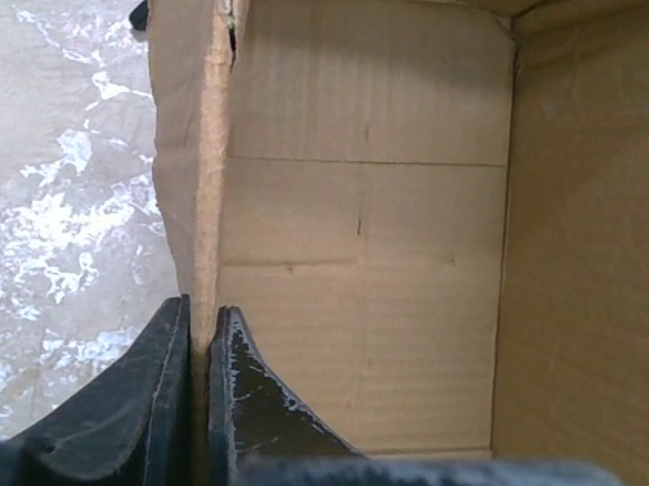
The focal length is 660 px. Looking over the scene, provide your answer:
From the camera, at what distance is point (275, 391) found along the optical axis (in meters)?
0.09

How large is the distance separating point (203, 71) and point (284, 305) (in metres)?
0.15

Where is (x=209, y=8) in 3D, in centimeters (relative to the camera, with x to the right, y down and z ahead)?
(-2.1, -4.2, 11.5)

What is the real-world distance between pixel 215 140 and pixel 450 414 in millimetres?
200

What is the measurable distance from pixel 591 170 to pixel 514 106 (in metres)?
0.05

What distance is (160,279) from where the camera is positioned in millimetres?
317

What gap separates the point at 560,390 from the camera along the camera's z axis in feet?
0.82

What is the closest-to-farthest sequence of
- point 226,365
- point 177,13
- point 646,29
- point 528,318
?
1. point 226,365
2. point 177,13
3. point 646,29
4. point 528,318

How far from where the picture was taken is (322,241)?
260mm

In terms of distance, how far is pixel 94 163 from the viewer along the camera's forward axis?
31.2 cm

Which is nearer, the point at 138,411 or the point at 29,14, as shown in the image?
the point at 138,411

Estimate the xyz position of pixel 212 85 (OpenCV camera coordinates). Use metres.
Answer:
(-0.020, -0.028, 0.117)

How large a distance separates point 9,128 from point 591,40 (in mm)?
253

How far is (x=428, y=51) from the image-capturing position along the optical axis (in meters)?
0.26

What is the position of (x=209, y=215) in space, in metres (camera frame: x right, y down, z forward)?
(-0.021, -0.005, 0.120)

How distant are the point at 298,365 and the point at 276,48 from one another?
4.82 inches

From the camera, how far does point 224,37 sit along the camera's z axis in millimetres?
115

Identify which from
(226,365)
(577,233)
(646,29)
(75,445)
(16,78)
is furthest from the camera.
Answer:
(16,78)

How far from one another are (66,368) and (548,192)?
8.83 inches

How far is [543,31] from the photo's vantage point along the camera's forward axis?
25.1 cm

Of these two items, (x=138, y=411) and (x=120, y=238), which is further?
(x=120, y=238)

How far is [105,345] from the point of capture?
0.31 m

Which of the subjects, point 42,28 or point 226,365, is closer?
point 226,365
